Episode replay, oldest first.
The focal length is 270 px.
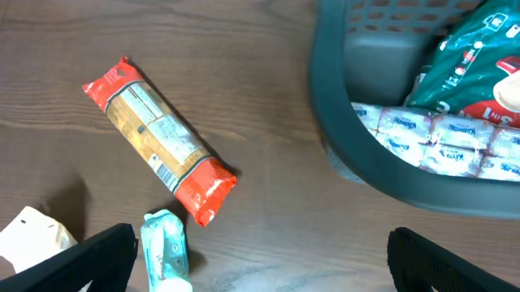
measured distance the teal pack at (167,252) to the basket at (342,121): 32 centimetres.
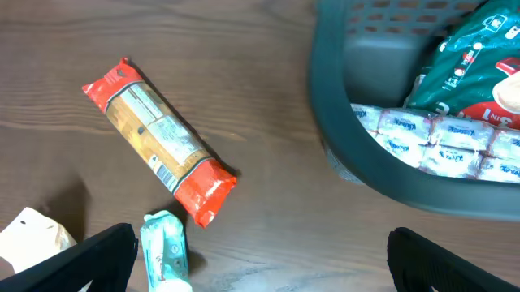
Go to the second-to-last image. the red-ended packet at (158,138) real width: 8 centimetres.
